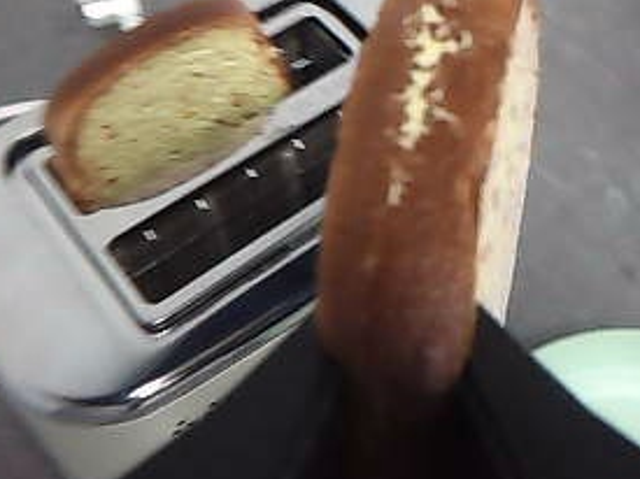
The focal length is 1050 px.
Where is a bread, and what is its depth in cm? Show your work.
Location: (189, 82)
Endpoints: (56, 174), (265, 35)
Size in the image = sqrt((265 - 56)**2 + (174 - 35)**2) = 251 px
Physical size ~ 10.4 cm
Depth = focal length * physical size / size in the image = 1050 * 10.4 / 251 = 43.5 cm
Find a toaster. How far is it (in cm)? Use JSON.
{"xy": [117, 319], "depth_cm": 40.2}
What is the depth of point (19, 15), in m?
0.752
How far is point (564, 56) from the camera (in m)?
0.721
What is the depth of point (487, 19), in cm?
10.8
